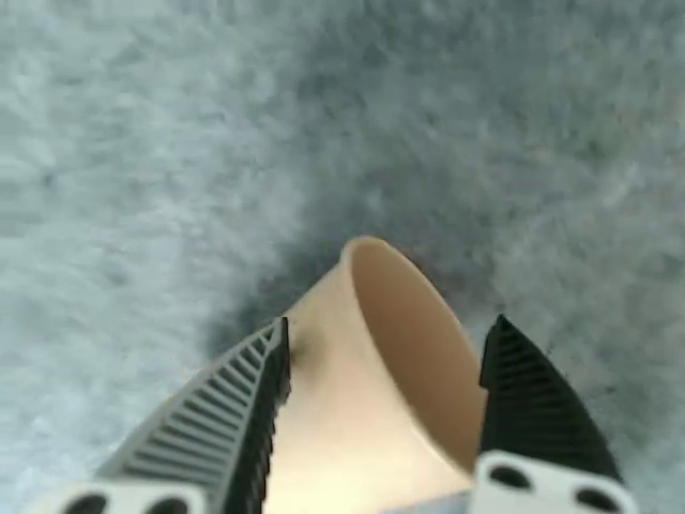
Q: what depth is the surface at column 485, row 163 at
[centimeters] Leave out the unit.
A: 13.5
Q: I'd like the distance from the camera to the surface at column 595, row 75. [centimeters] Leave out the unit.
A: 11.7
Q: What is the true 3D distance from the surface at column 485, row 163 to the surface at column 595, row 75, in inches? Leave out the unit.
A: 1.3
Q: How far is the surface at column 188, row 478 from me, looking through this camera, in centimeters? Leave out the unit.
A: 7.7
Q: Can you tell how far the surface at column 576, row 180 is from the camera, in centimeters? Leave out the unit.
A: 13.4
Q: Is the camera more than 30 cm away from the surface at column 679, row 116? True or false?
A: False
